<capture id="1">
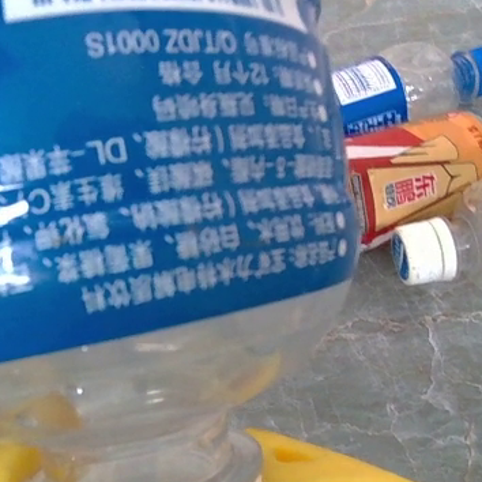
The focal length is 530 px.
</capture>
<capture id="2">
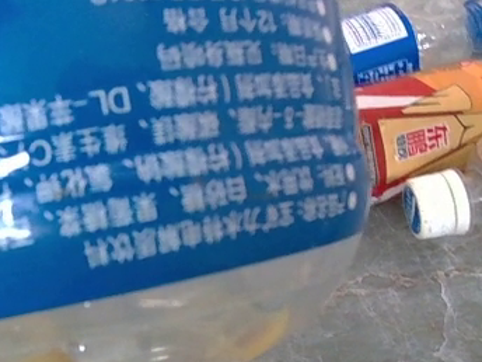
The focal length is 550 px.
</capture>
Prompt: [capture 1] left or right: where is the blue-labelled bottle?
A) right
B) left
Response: A) right

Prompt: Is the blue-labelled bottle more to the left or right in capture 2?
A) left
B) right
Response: B) right

